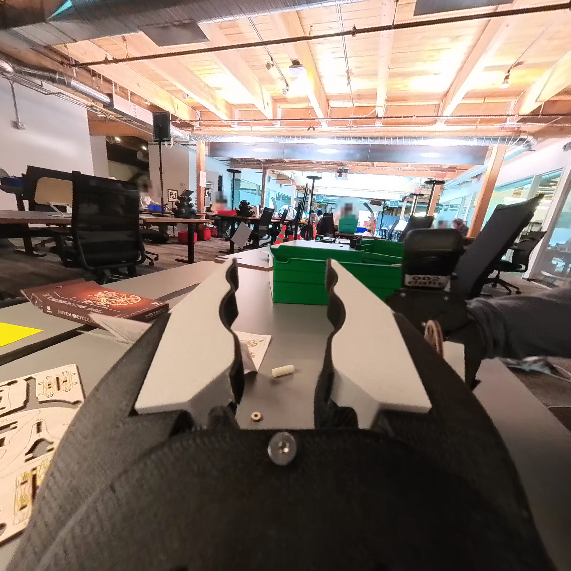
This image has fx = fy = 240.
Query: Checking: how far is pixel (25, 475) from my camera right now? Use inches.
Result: Looks like 6.2 inches.
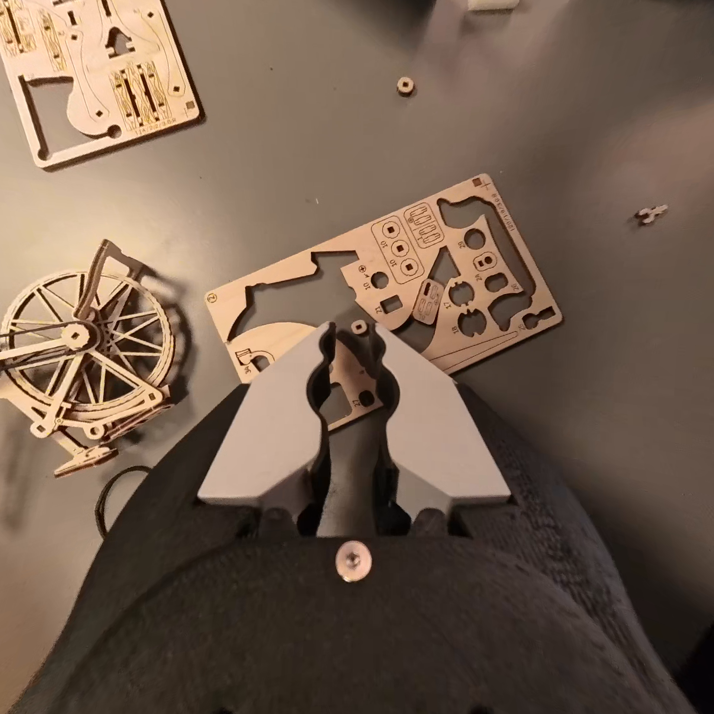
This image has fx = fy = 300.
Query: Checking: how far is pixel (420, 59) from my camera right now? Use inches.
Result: Looks like 6.7 inches.
